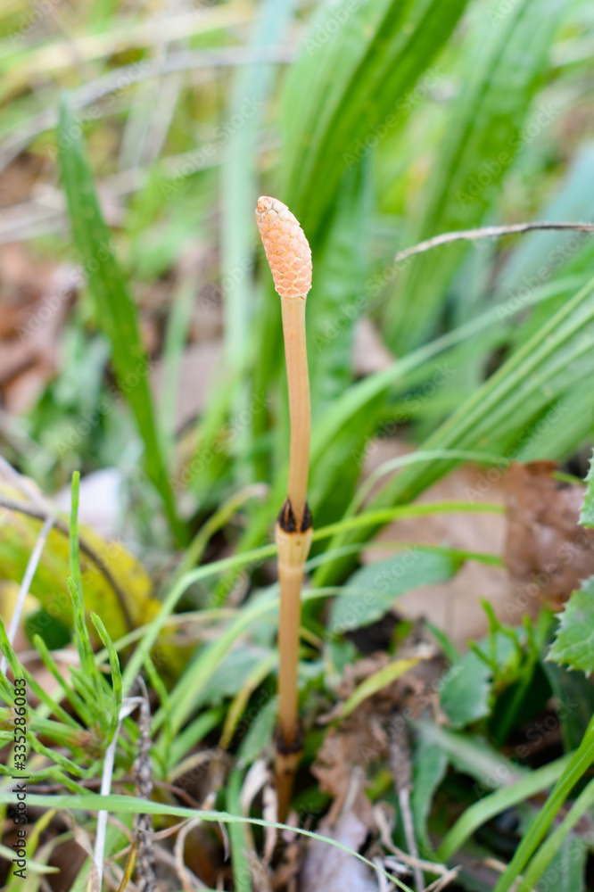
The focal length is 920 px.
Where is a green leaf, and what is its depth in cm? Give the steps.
Position in the image: (111, 299)
Endpoints: (61, 99), (179, 538)
Apparent span = √((179 - 61)² + (538 - 99)²) = 455 px
Actual span ≈ 12.1 cm
Depth = focal length × actual span / apparent span = 920 × 12.1 / 455 = 24.5 cm
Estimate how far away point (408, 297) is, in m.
0.300
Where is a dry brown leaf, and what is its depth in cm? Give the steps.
Position in the image: (455, 535)
Endpoints: (407, 444), (474, 639)
Apparent span = √((474 - 407)² + (639 - 444)²) = 206 px
Actual span ≈ 5.9 cm
Depth = focal length × actual span / apparent span = 920 × 5.9 / 206 = 26.3 cm
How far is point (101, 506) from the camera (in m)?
0.280
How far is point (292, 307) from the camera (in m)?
0.151
